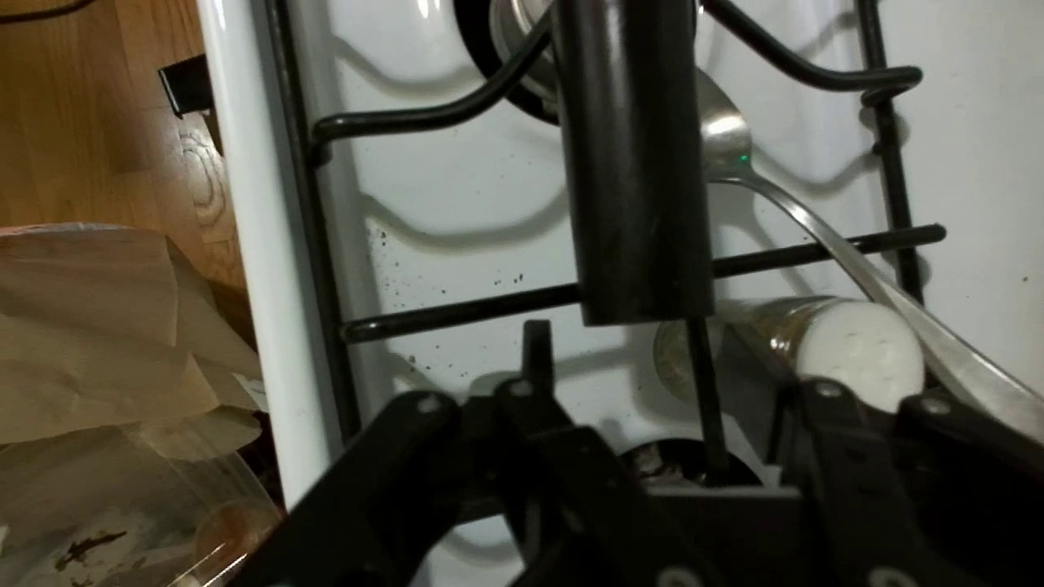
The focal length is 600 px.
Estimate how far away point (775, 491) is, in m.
0.098
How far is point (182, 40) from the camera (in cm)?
103.1
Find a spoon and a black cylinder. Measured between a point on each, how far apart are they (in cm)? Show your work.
Spoon: at (969, 373), depth ≈ 18.9 cm
Black cylinder: at (621, 39), depth ≈ 14.7 cm
Offset in the image plane ≈ 14.5 cm
Depth offset = 18.9 − 14.7 = 4.2 cm
Total distance = √(offset in the image plane² + depth offset²) = √(14.5² + 4.2²) = 15.1 cm
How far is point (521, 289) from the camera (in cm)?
23.2
